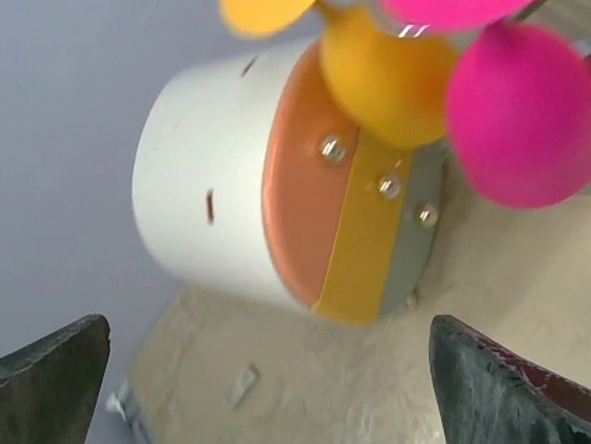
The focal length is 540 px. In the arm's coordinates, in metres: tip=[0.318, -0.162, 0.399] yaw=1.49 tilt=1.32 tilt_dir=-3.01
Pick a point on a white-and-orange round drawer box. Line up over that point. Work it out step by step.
White-and-orange round drawer box: at (268, 200)
Going straight down, the gripper lands at: (582, 419)
Error right in the picture ~ -0.115 m
Error up in the picture ~ 0.128 m
Picture right, in the arm's axes = (cos(yaw), sin(yaw)) = (cos(1.49), sin(1.49)) = (0.081, 0.997)
Picture up, in the arm's axes = (-sin(yaw), cos(yaw)) = (-0.997, 0.081)
Move = error right * picture right + error up * picture up = -0.115 * (0.081, 0.997) + 0.128 * (-0.997, 0.081) = (-0.137, -0.104) m
Goal = tip + move = (0.318, -0.162) + (-0.137, -0.104) = (0.181, -0.266) m
Distance to move = sqrt((-0.137)**2 + (-0.104)**2) = 0.172 m
Lined up already (within 0.02 m)? 0.172 >= 0.02, so no
